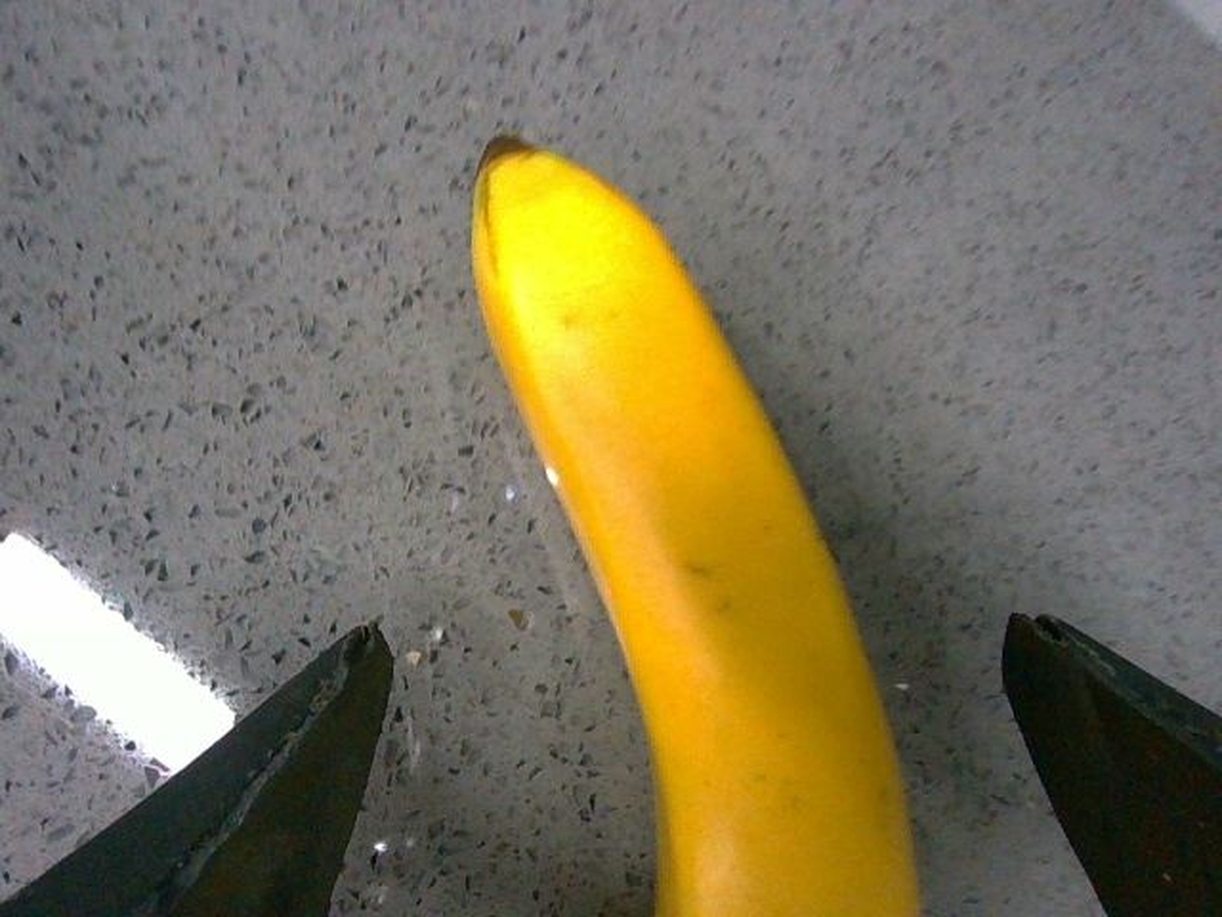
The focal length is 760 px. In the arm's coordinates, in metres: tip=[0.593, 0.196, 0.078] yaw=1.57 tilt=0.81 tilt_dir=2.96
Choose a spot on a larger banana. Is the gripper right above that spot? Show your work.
Larger banana: at (783, 816)
Going straight down, the gripper lands at: (671, 638)
Gap right in the picture: about 0.014 m
Gap up in the picture: about -0.022 m
Picture right, in the arm's axes = (cos(yaw), sin(yaw)) = (cos(1.57), sin(1.57)) = (0.001, 1.000)
Picture up, in the arm's axes = (-sin(yaw), cos(yaw)) = (-1.000, 0.001)
Move = gap right * picture right + gap up * picture up = 0.014 * (0.001, 1.000) + (-0.022) * (-1.000, 0.001) = (0.022, 0.014) m
Goal = tip + move = (0.593, 0.196) + (0.022, 0.014) = (0.615, 0.210) m
Distance to move = sqrt(0.022^2 + 0.014^2) = 0.026 m
Lined up (within 0.02 m)? 0.026 >= 0.02, so no
